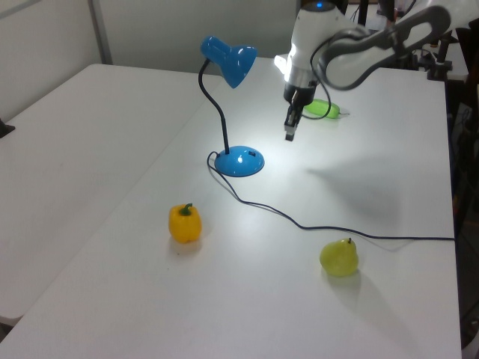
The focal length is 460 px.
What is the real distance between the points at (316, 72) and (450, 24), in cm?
29.0
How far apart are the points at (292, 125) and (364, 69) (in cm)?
25.3
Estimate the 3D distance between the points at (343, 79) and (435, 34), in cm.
18.4
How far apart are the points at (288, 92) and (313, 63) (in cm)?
10.2
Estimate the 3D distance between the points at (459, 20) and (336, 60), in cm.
23.3
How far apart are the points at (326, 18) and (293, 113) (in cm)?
24.5
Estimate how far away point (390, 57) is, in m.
0.889
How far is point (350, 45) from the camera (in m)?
0.907
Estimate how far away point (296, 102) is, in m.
1.097
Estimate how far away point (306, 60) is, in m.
1.018
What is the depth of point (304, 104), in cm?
110.1
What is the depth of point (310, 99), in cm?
109.8
